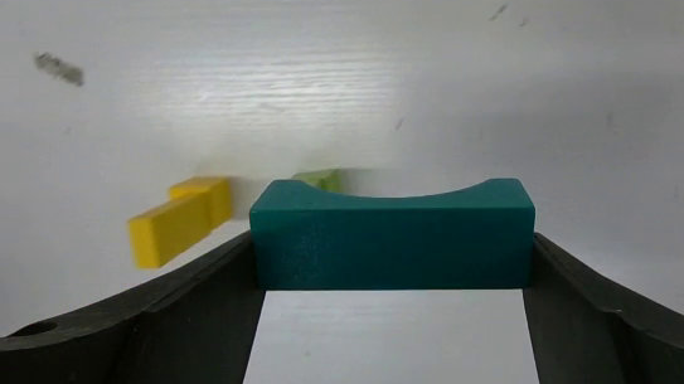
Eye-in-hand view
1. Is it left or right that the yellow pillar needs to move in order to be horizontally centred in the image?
Right.
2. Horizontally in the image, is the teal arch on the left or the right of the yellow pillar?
Right.
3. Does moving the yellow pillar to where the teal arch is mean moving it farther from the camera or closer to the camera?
Closer.
